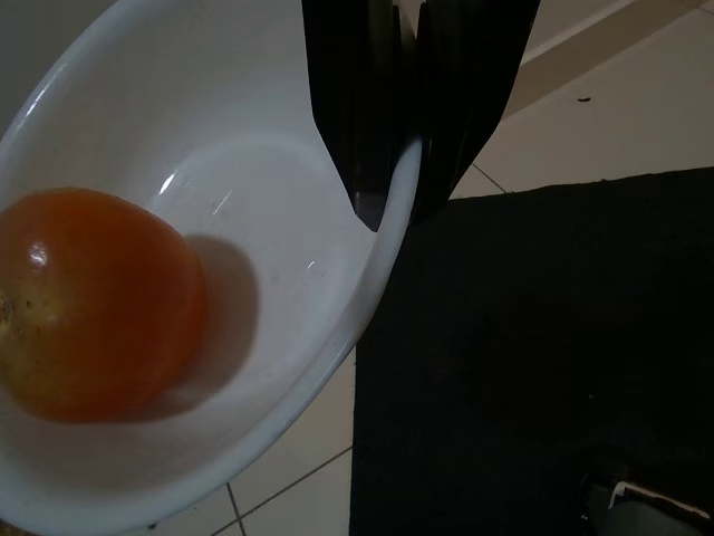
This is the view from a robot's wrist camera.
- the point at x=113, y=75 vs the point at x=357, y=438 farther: The point at x=357, y=438
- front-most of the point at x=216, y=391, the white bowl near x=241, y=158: The point at x=216, y=391
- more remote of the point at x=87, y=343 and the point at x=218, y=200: The point at x=218, y=200
